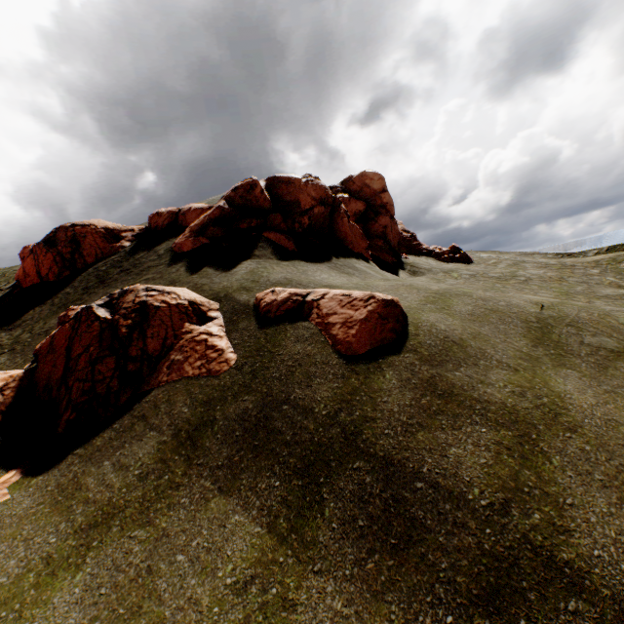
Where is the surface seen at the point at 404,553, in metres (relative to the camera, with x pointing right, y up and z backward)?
(1.42, -3.73, -4.82)

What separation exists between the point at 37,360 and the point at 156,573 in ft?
28.9

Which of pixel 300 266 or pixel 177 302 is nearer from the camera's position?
pixel 177 302

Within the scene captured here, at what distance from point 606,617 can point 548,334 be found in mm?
7970

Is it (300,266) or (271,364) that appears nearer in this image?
(271,364)

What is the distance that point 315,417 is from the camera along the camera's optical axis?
6.94 m

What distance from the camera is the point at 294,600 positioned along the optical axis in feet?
15.0

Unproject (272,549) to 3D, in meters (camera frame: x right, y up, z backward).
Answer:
(-0.66, -3.95, -5.20)

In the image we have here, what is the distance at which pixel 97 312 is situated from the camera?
10.2m

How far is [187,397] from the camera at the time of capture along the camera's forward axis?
8281mm

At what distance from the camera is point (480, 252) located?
2660 inches

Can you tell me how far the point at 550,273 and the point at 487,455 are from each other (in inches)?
905

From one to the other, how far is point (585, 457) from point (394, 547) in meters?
4.02

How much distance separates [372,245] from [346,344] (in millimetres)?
19234

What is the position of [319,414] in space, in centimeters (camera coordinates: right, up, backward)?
(16, -230, -697)

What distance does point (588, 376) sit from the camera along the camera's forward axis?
8.33 m

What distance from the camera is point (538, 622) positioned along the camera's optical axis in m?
4.00

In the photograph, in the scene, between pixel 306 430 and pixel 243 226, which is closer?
pixel 306 430

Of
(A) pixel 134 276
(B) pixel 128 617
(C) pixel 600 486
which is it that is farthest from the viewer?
(A) pixel 134 276

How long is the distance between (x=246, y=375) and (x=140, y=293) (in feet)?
16.5

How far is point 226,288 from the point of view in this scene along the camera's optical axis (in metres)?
12.2

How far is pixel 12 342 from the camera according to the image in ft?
45.4

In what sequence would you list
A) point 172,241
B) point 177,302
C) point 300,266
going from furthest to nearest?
1. point 172,241
2. point 300,266
3. point 177,302
